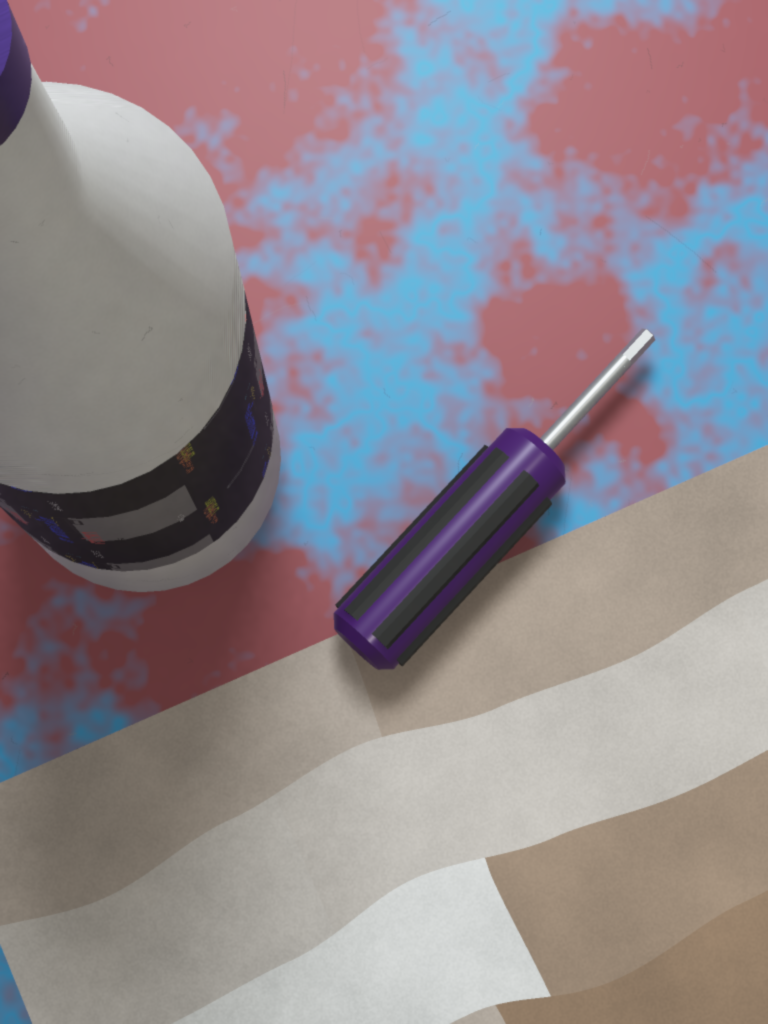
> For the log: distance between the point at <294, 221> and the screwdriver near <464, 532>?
10.8 cm
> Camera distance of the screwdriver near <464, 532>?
56.8 cm
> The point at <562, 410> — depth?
59.8 cm
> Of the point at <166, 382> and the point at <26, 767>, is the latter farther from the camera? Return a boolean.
True
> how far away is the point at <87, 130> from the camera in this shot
37.2 cm
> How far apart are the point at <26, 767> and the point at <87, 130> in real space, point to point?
25.3 cm
